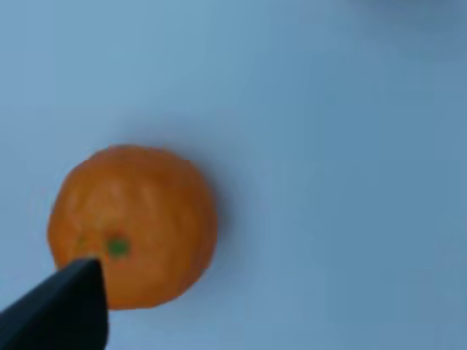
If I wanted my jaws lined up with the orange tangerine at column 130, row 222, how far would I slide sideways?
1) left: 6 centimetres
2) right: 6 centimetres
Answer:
1) left: 6 centimetres
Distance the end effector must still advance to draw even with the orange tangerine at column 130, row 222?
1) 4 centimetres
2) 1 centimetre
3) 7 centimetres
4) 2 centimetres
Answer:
3) 7 centimetres
